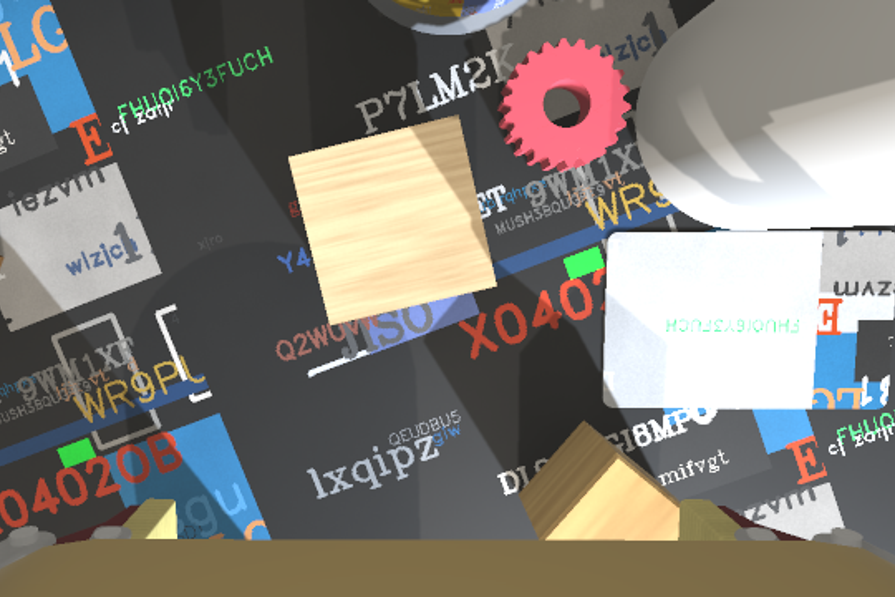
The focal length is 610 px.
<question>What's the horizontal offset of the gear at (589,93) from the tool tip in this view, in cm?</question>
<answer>4.8 cm to the right.</answer>
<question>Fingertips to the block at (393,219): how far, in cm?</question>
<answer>The gap is 7.0 cm.</answer>
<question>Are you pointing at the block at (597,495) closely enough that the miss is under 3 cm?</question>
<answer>No</answer>
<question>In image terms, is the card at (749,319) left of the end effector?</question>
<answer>No</answer>
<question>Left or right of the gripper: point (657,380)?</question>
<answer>I'm going with right.</answer>
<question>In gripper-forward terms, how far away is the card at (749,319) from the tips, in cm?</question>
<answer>About 6.2 cm.</answer>
